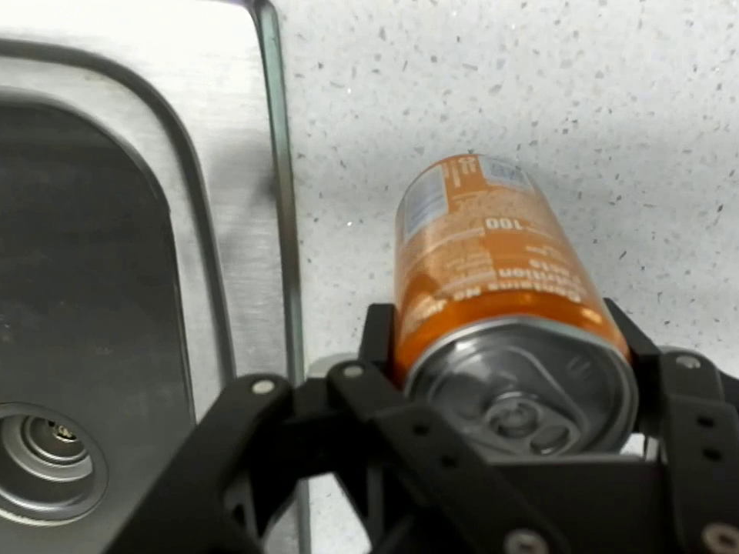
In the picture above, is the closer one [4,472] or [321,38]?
[321,38]

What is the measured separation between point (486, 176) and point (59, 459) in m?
0.46

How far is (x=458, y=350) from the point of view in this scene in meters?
0.13

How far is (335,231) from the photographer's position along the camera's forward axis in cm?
22.2

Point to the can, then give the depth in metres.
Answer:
(487, 247), 0.144 metres

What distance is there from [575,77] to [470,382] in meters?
0.13

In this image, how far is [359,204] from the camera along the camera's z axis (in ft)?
0.71

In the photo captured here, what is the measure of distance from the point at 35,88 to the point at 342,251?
125mm

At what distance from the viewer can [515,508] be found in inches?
2.91

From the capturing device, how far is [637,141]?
206 mm

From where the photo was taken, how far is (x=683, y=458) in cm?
8.3

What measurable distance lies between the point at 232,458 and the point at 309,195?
5.32 inches

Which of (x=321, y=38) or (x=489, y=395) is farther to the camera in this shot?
(x=321, y=38)

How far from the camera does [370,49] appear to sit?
19.5 centimetres

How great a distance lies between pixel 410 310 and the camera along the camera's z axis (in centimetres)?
14.2

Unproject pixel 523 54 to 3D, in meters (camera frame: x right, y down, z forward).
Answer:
(0.054, -0.078, 0.195)

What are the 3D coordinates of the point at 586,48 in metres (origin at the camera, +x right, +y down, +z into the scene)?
(0.076, -0.080, 0.194)

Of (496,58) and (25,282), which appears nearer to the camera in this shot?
(496,58)
